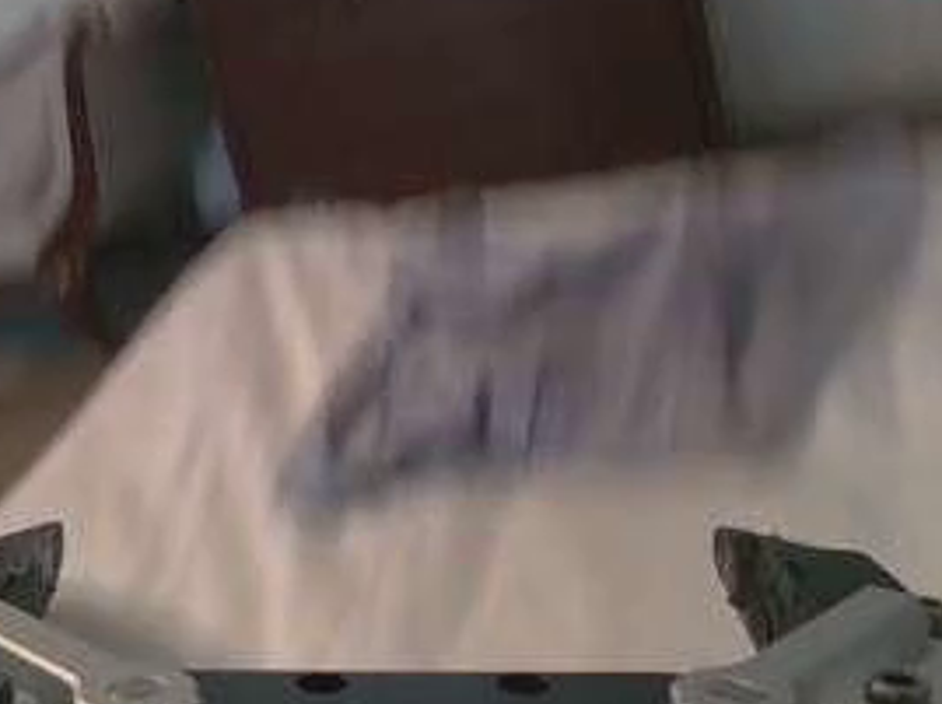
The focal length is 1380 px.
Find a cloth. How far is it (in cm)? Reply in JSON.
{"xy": [677, 334], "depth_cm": 109.2}
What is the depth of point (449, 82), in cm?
311.0
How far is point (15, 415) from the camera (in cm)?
314.6
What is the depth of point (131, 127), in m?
3.287
